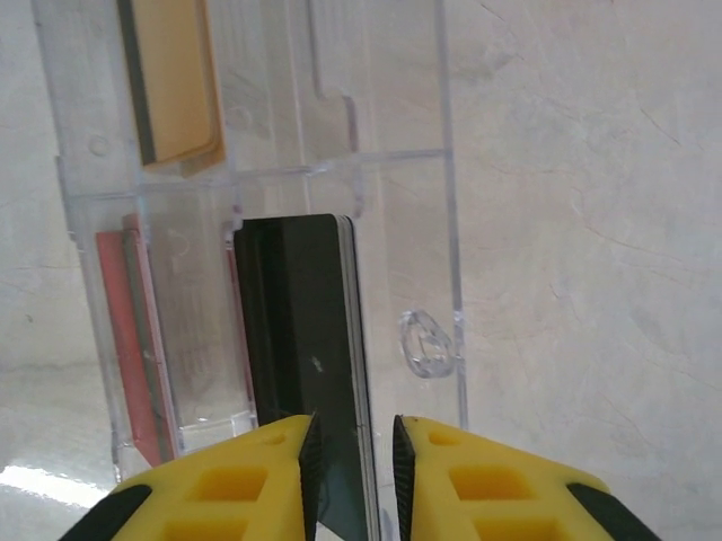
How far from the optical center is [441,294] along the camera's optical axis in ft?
0.69

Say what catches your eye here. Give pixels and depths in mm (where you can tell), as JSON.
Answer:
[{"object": "red card", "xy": [119, 327], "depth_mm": 170}, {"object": "clear tray", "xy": [451, 225]}, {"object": "tan card", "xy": [175, 79], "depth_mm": 115}, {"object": "dark card", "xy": [299, 327], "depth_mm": 108}]

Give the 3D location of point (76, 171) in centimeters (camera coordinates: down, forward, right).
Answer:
(-3.7, 16.2, -10.3)

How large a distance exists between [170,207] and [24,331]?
0.07 meters

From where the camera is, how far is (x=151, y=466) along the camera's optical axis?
0.18m

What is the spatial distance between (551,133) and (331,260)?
0.17m

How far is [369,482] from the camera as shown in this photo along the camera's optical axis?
0.10 m

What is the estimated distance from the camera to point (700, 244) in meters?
0.26

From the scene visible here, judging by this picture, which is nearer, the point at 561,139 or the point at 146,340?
the point at 146,340

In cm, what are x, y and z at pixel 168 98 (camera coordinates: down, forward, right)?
(-4.7, 11.9, -5.0)

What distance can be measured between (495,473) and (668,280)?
24.3 centimetres

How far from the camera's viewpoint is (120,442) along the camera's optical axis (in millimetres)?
178

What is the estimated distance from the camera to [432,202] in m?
0.20

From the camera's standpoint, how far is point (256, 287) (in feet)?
0.39

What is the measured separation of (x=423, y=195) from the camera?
0.20m

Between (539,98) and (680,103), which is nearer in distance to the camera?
(539,98)

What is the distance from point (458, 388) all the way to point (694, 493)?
0.19m

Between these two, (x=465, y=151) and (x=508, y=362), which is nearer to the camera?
(x=465, y=151)
